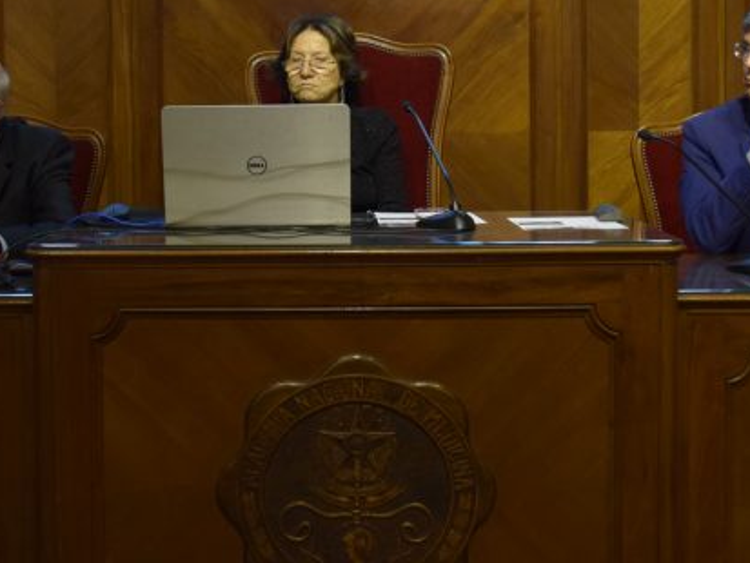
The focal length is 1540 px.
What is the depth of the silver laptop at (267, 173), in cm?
259.0
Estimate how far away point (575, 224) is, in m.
2.740
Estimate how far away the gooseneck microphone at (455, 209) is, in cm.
271.9
